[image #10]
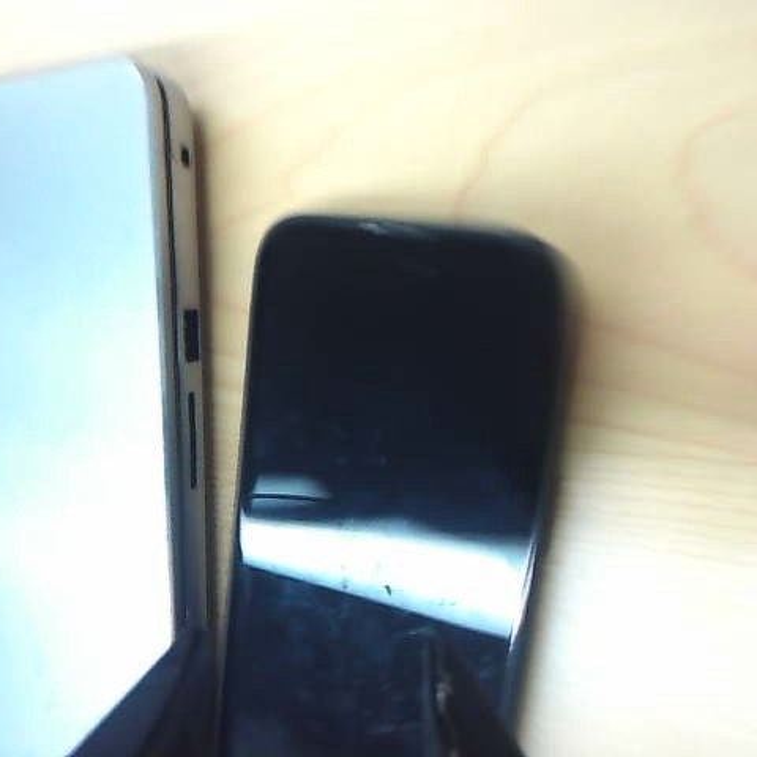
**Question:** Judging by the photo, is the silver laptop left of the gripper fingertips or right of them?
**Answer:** Left.

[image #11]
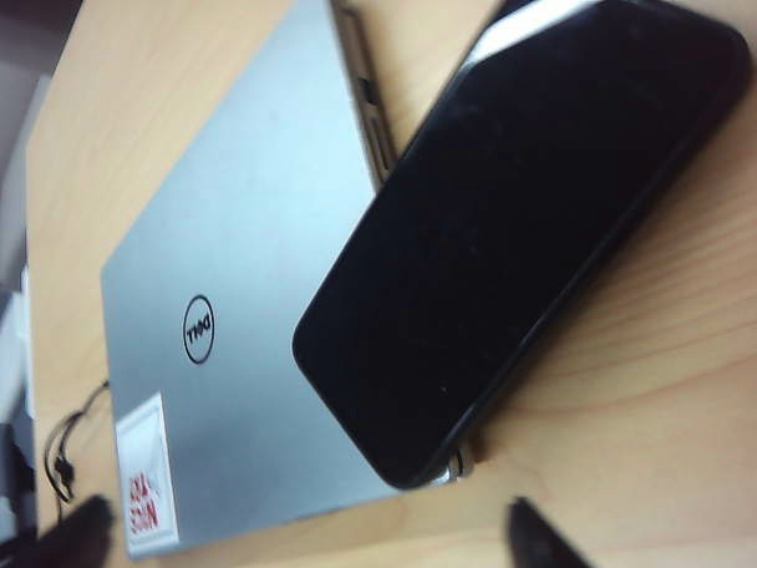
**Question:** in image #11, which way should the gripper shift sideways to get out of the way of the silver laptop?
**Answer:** Right.

